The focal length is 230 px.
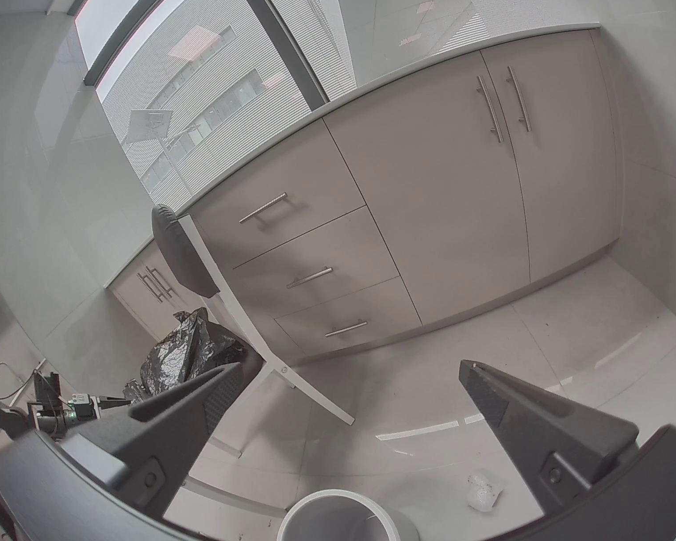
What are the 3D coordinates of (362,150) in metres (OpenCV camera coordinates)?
(0.052, -0.254, 0.443)

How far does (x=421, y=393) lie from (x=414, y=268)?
1.325ft

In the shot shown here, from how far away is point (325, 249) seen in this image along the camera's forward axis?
592 mm

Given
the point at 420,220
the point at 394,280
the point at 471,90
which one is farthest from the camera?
the point at 394,280

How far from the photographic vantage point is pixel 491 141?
38.8 centimetres

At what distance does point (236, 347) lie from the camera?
0.47 meters

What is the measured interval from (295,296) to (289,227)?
23.1 centimetres

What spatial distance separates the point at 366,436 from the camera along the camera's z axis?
0.62 meters

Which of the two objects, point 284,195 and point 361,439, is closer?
point 284,195

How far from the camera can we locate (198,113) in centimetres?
81.9

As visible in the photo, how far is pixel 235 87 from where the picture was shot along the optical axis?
75.0cm

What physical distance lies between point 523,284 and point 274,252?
75.6 cm

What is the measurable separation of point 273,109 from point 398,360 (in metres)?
1.11

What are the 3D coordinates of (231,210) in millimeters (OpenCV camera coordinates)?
(-283, -155, 558)

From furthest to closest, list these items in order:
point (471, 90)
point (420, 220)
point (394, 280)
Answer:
point (394, 280) > point (420, 220) > point (471, 90)

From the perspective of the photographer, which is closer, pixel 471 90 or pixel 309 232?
pixel 471 90

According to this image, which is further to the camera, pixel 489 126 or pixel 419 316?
pixel 419 316

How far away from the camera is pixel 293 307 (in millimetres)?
729

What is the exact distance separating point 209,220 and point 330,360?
2.376 ft

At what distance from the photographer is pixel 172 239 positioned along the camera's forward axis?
340 mm

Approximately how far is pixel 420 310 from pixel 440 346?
197 millimetres

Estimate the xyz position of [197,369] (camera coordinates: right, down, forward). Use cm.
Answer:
(-28.3, 20.3, 40.3)

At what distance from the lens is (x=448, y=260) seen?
569mm
